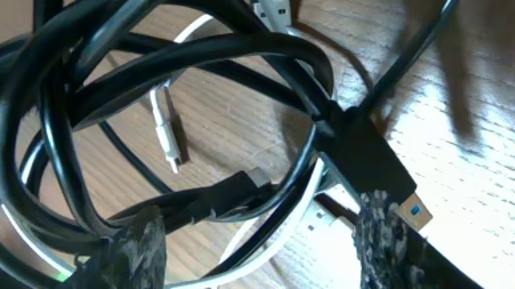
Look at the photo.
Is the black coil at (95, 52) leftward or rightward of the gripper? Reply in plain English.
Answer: Horizontally, the black coil at (95, 52) is offset from the gripper to the left.
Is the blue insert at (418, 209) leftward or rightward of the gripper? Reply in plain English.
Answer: Horizontally, the blue insert at (418, 209) is offset from the gripper to the right.
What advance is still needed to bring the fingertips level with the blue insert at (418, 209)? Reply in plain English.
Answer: Along the tool axis, the blue insert at (418, 209) sits beyond the tool tip by 1.4 in.
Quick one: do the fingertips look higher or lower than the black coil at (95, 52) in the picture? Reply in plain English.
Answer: The fingertips are lower in the picture.
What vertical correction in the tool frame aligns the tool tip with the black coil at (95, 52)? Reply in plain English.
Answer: The gripper's vertical error to the black coil at (95, 52), expressed in its own frame, is 1.7 in up.
